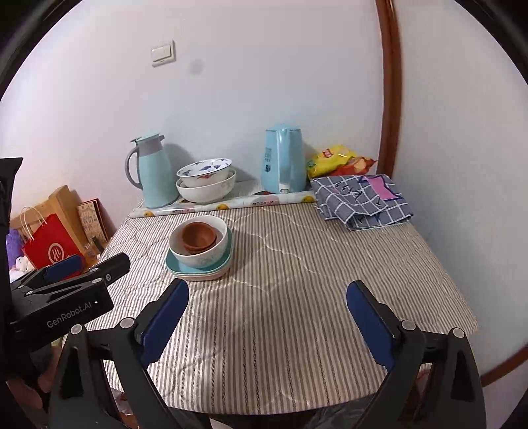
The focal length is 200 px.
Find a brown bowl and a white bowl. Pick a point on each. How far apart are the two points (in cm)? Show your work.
Brown bowl: at (198, 236), depth ≈ 40.4 cm
White bowl: at (202, 259), depth ≈ 34.8 cm
Gap in the image plane ≈ 4.7 cm
Depth gap = 40.4 − 34.8 = 5.6 cm
Distance = √(gap in the image plane² + depth gap²) = √(4.7² + 5.6²) = 7.3 cm
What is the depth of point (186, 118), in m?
0.594
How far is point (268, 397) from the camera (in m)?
0.206
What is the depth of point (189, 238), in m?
0.393
